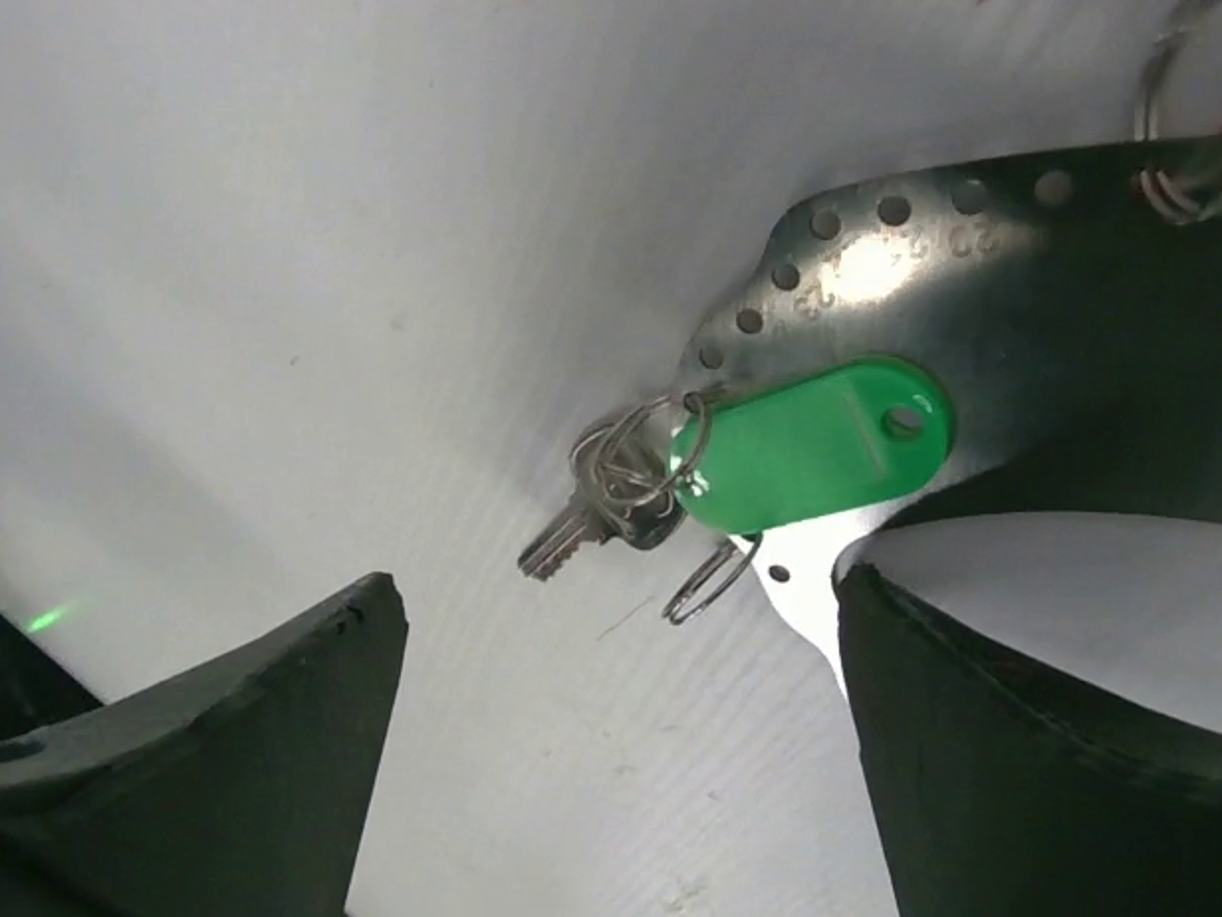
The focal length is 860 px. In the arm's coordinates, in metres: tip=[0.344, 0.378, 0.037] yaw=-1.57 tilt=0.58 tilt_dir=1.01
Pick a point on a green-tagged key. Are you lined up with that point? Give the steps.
Green-tagged key: at (828, 445)
Spot straight below the gripper: (665, 534)
Offset right in the picture ~ 0.030 m
Offset up in the picture ~ 0.032 m
Picture right, in the arm's axes = (cos(yaw), sin(yaw)) = (cos(-1.57), sin(-1.57)) = (0.001, -1.000)
Picture up, in the arm's axes = (-sin(yaw), cos(yaw)) = (1.000, 0.001)
Move = offset right * picture right + offset up * picture up = 0.030 * (0.001, -1.000) + 0.032 * (1.000, 0.001) = (0.032, -0.030) m
New position = tip + move = (0.344, 0.378) + (0.032, -0.030) = (0.376, 0.348) m
Length of the move = sqrt(0.032**2 + (-0.030)**2) = 0.044 m
Lined up (within 0.02 m)? 0.044 >= 0.02, so no
